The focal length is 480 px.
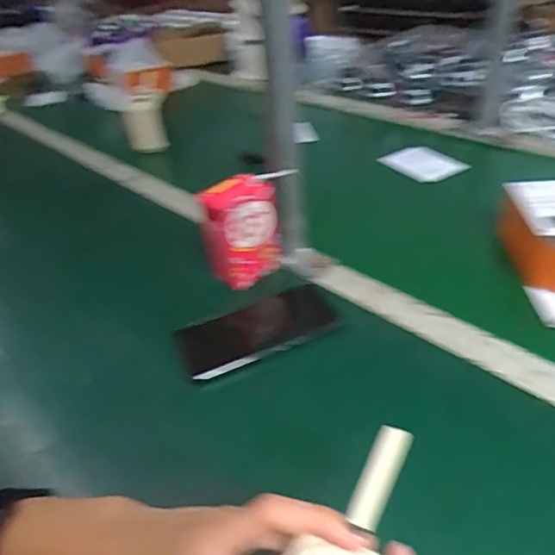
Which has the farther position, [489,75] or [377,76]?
[377,76]

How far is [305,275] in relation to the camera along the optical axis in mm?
542

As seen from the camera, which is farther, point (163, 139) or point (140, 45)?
point (140, 45)

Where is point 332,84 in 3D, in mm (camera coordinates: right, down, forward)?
(118, -416, 1036)

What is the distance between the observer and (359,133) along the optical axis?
852mm

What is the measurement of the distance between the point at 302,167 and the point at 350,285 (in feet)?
1.239

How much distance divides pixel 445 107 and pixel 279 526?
0.837 m

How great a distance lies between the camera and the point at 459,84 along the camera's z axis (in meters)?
0.866

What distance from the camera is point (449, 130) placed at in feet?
2.656

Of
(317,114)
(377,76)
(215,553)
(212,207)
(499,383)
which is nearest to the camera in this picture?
(215,553)

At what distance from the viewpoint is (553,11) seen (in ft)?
5.668

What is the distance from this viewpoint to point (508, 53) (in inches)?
36.86

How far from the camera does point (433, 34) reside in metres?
1.297

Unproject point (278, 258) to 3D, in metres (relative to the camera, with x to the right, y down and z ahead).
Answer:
(0.001, -0.022, 0.546)

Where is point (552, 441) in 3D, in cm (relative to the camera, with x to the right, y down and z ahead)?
(21.3, 12.7, 37.0)

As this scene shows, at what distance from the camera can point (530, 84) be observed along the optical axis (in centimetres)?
85.5

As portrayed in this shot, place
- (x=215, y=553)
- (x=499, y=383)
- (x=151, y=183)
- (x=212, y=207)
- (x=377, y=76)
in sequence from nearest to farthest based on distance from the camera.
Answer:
(x=215, y=553) → (x=499, y=383) → (x=212, y=207) → (x=151, y=183) → (x=377, y=76)

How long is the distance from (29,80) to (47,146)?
647 millimetres

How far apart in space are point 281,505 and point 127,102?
0.851 m

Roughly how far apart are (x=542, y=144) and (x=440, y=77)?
0.245 metres

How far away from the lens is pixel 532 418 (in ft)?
1.242

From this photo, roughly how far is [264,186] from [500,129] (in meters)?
0.494

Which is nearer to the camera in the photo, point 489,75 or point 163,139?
point 489,75
